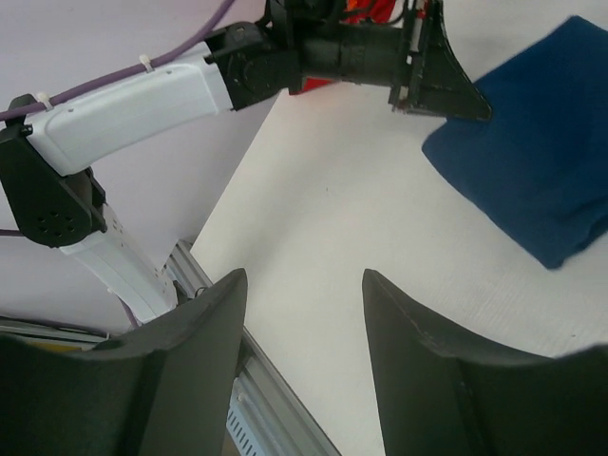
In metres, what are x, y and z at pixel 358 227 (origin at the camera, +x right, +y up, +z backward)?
(0.078, 0.008, -0.540)

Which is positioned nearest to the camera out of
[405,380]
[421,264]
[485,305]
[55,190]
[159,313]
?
[405,380]

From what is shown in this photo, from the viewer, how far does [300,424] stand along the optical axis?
1.615ft

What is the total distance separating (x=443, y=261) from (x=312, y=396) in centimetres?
24.8

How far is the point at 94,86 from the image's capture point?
0.326 metres

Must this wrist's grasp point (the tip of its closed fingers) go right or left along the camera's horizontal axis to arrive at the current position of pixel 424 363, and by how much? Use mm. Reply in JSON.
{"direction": "right", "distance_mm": 24}

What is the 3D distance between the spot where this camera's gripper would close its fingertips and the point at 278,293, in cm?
46.3

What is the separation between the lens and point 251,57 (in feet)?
1.082

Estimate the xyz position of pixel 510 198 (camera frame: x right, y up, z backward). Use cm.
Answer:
(21.1, 3.6, -37.8)

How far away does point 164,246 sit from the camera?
891mm

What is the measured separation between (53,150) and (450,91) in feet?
1.238

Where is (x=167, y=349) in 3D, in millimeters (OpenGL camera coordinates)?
(-25, -21, -67)

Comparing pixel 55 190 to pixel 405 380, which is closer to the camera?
pixel 405 380

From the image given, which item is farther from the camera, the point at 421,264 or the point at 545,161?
the point at 421,264

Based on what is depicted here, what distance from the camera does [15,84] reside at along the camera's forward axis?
0.602 m

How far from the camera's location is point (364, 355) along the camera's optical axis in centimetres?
46.6

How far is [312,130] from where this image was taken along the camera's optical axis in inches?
27.08

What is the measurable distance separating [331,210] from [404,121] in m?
0.173

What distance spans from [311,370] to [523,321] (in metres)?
0.275

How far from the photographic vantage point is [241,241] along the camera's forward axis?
0.720 meters

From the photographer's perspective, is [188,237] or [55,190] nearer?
[55,190]

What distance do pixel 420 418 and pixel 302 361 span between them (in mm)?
479

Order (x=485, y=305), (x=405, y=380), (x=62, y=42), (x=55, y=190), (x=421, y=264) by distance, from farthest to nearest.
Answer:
(x=62, y=42)
(x=421, y=264)
(x=485, y=305)
(x=55, y=190)
(x=405, y=380)

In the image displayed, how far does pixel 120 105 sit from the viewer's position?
325 mm

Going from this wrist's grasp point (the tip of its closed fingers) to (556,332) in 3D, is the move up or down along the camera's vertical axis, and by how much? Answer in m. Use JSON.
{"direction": "down", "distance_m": 0.076}

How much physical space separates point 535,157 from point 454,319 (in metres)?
0.188

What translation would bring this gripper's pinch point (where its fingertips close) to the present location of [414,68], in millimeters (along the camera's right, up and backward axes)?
(105, 173, -200)
